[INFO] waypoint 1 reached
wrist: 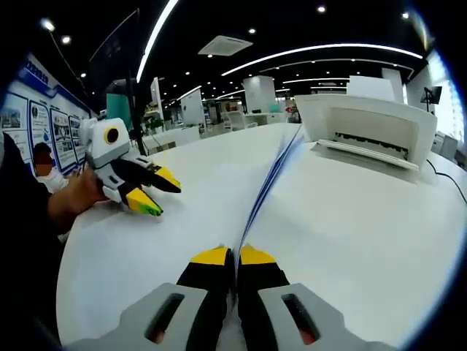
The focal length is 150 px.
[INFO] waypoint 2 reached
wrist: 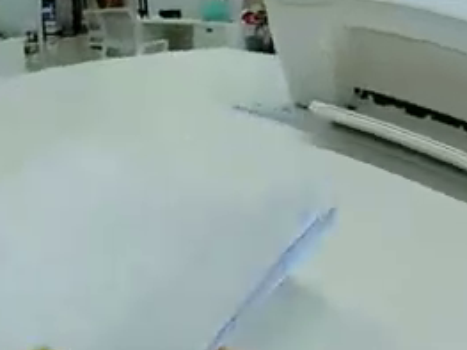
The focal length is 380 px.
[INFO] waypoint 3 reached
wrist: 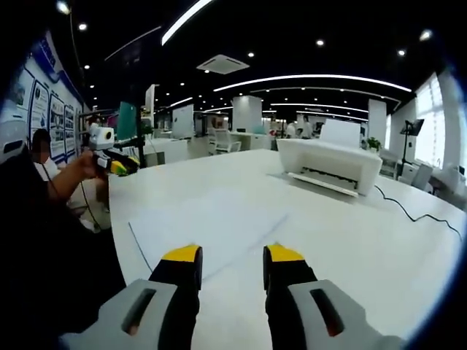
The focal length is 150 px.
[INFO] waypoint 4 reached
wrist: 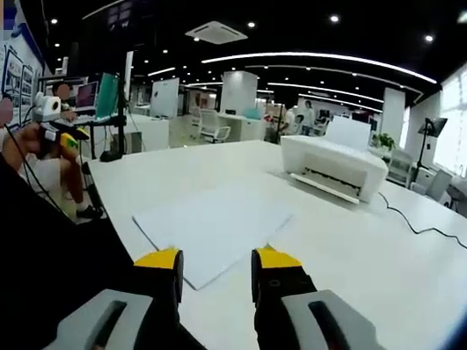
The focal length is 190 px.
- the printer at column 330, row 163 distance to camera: 61 cm
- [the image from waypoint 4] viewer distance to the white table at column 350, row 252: 31 cm
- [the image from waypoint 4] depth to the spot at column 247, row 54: 413 cm
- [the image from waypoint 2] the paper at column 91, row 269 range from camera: 16 cm
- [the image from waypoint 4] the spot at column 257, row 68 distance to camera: 538 cm
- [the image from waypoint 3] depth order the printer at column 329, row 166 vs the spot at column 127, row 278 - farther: the printer at column 329, row 166
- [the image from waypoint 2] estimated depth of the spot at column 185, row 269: 17 cm
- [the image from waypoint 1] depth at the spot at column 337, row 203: 15 cm
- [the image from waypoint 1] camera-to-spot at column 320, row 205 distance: 16 cm
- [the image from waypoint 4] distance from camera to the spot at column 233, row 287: 23 cm
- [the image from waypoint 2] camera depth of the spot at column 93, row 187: 24 cm
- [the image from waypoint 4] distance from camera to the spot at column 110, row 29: 59 cm
